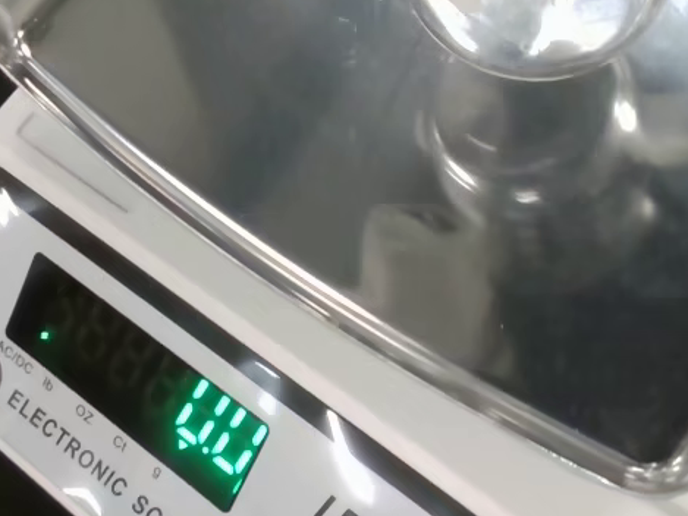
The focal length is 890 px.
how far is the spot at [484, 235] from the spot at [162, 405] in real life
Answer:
8.8 cm
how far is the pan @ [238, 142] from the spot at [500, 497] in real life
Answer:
9.3 cm
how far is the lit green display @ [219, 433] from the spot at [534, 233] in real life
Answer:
8.5 cm
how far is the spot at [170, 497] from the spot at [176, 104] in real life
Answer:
9.2 cm
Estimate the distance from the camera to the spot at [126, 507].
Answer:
21.9 cm
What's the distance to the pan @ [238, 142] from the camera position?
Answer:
19.5 cm
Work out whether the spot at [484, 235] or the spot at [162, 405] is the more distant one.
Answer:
the spot at [162, 405]
